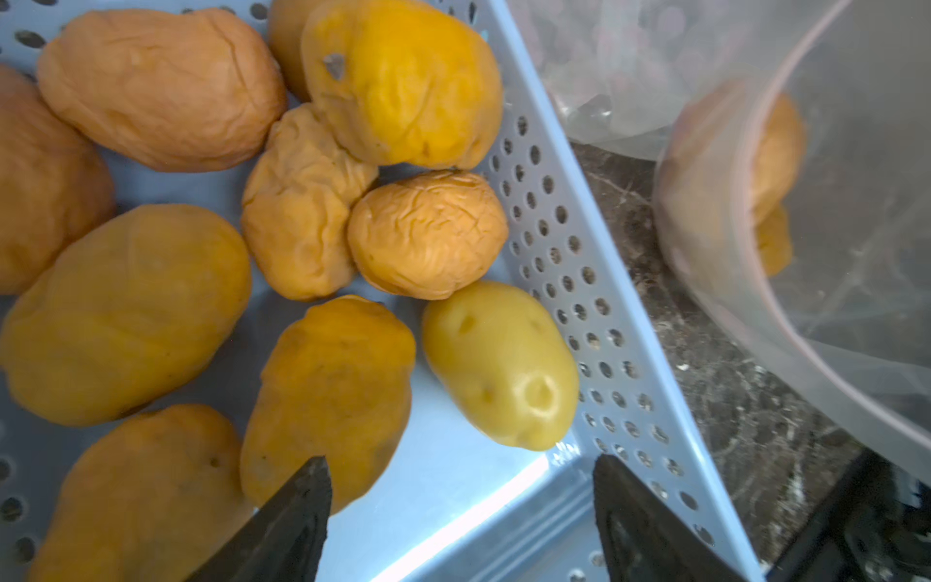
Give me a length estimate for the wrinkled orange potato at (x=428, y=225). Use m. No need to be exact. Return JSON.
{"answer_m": 0.07}
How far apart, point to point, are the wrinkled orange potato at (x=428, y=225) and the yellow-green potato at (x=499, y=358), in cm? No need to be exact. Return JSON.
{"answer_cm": 6}
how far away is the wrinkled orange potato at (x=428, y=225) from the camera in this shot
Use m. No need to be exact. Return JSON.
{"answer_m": 0.14}
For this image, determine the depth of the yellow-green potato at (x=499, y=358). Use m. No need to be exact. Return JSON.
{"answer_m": 0.15}
